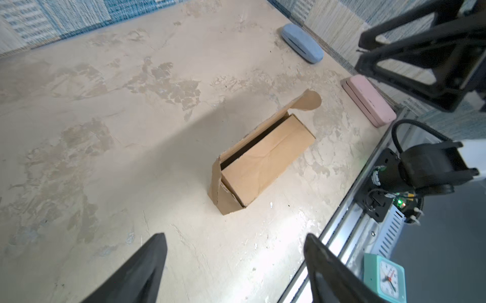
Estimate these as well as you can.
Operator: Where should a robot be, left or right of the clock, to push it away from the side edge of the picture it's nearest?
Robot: right
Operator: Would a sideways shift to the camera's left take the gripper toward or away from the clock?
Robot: away from
